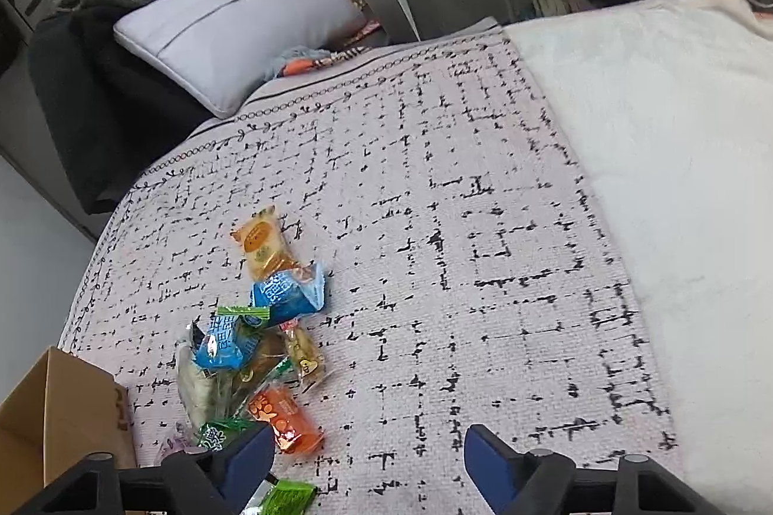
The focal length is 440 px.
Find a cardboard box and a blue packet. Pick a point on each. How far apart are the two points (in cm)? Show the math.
Cardboard box: at (66, 410), depth: about 28.5 cm
Blue packet: at (292, 293), depth: about 30.6 cm
Gap across the image: about 20.7 cm
Depth gap = 30.6 - 28.5 = 2.1 cm
Total distance = sqrt(gap across the image^2 + depth gap^2) = sqrt(20.7^2 + 2.1^2) = 20.8 cm
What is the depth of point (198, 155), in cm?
56.7
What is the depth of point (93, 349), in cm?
44.3
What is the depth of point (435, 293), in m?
0.275
